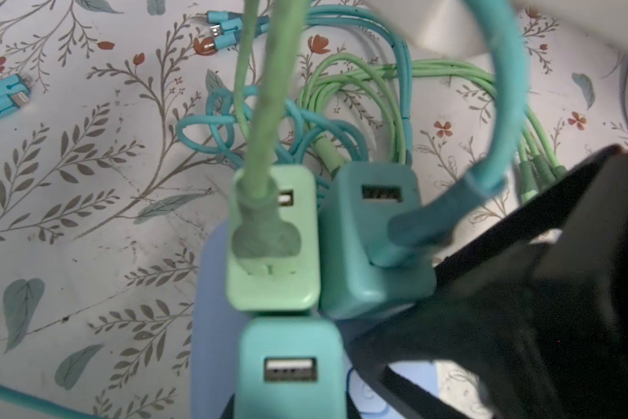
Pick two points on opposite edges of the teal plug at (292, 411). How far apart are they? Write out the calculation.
True span ≈ 2.6 cm
Edges: (234, 412), (346, 411)
Apparent span = √((346 - 234)² + (412 - 411)²) = 112 px
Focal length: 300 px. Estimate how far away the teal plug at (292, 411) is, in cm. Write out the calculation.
Depth = focal length · true span / apparent span = 300 · 2.6 / 112 = 7.0 cm
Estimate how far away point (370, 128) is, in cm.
18.8
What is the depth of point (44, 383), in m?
0.14
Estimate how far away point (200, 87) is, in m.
0.19
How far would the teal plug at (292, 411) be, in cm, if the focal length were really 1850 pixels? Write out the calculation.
Depth = focal length · true span / apparent span = 1850 · 2.6 / 112 = 42.9 cm
